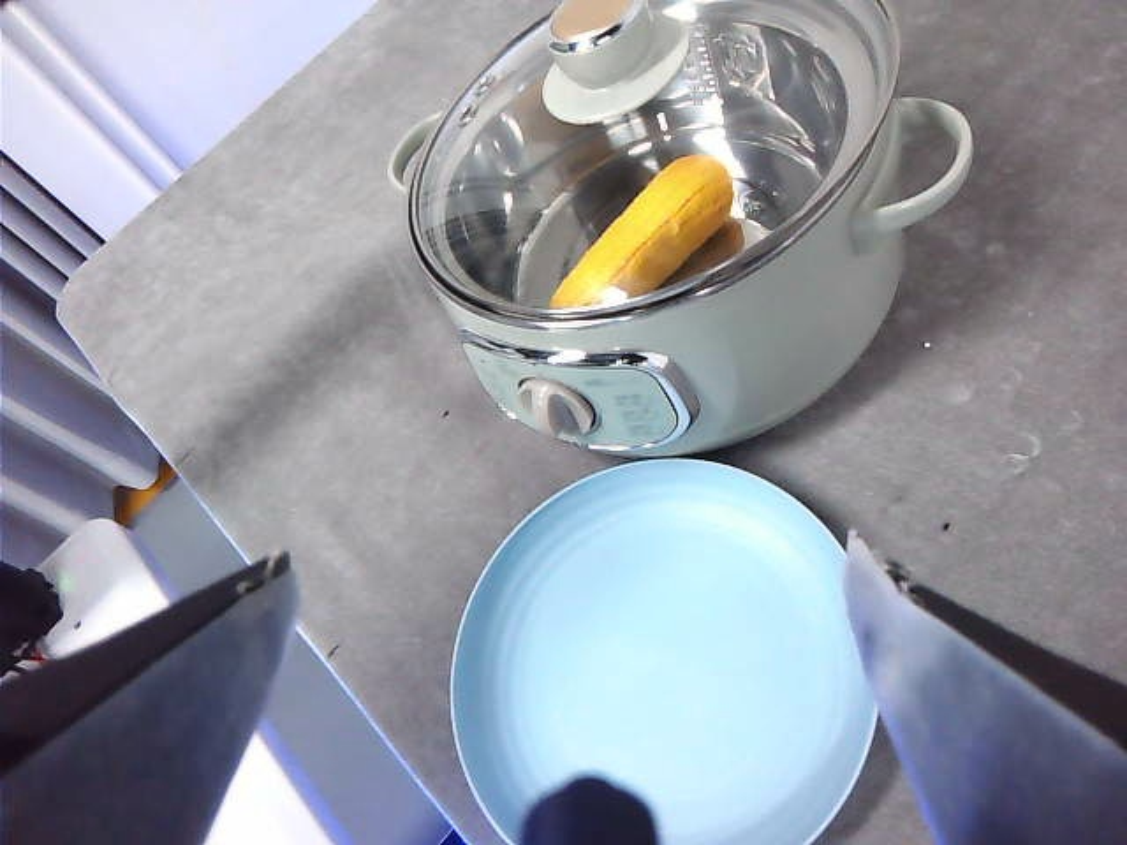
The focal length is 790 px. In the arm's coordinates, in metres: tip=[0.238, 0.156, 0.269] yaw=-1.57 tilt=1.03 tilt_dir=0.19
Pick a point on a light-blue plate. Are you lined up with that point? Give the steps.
Light-blue plate: at (655, 641)
Going straight down, the gripper lands at: (749, 831)
Error right in the image ~ -0.035 m
Error up in the image ~ 0.084 m
Image right, in the arm's axes = (cos(yaw), sin(yaw)) = (cos(-1.57), sin(-1.57)) = (0.001, -1.000)
Image up, in the arm's axes = (-sin(yaw), cos(yaw)) = (1.000, 0.001)
Move = error right * image right + error up * image up = -0.035 * (0.001, -1.000) + 0.084 * (1.000, 0.001) = (0.084, 0.035) m
Goal = tip + move = (0.238, 0.156) + (0.084, 0.035) = (0.322, 0.191) m
Distance to move = sqrt(0.084**2 + 0.035**2) = 0.091 m
Lined up (within 0.02 m)? 0.091 >= 0.02, so no
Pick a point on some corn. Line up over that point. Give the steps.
Corn: at (675, 215)
Going straight down, the gripper lands at: (749, 831)
Error right in the image ~ 0.004 m
Error up in the image ~ 0.279 m
Image right, in the arm's axes = (cos(yaw), sin(yaw)) = (cos(-1.57), sin(-1.57)) = (0.001, -1.000)
Image up, in the arm's axes = (-sin(yaw), cos(yaw)) = (1.000, 0.001)
Move = error right * image right + error up * image up = 0.004 * (0.001, -1.000) + 0.279 * (1.000, 0.001) = (0.279, -0.004) m
Goal = tip + move = (0.238, 0.156) + (0.279, -0.004) = (0.517, 0.152) m
Distance to move = sqrt(0.279**2 + (-0.004)**2) = 0.279 m
Lined up before the move (within 0.02 m)? 0.279 >= 0.02, so no
